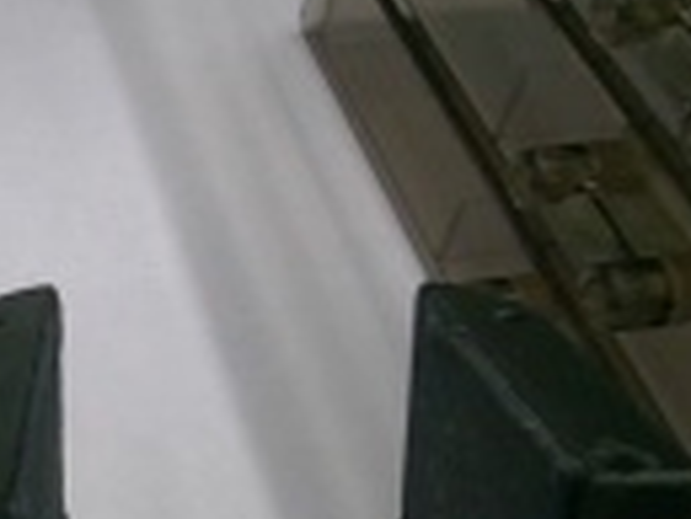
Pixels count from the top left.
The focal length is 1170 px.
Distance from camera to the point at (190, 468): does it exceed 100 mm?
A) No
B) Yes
B)
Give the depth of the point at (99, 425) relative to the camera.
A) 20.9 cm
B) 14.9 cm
A)
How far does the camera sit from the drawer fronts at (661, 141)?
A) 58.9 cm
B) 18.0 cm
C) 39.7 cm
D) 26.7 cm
B)
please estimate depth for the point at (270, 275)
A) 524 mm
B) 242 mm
B)
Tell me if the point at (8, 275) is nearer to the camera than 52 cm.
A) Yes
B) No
A)
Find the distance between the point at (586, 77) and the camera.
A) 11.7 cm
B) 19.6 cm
B)
